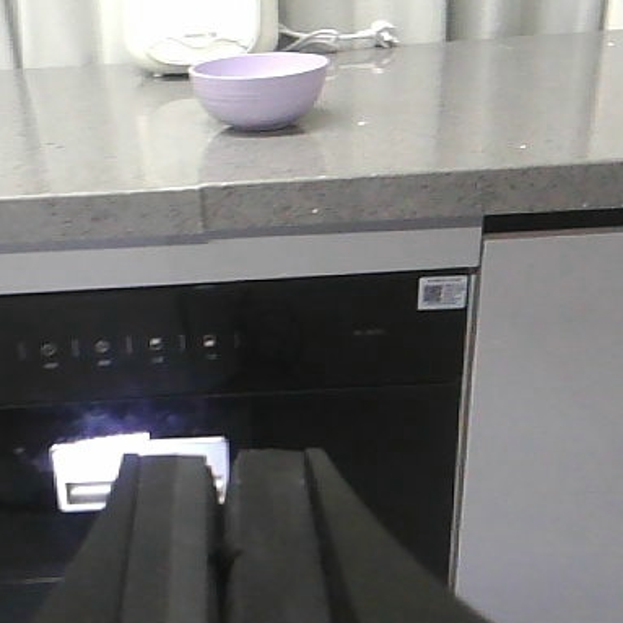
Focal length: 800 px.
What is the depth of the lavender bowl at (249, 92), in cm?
74.8
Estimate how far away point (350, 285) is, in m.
0.69
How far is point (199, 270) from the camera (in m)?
0.68
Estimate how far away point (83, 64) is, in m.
1.24
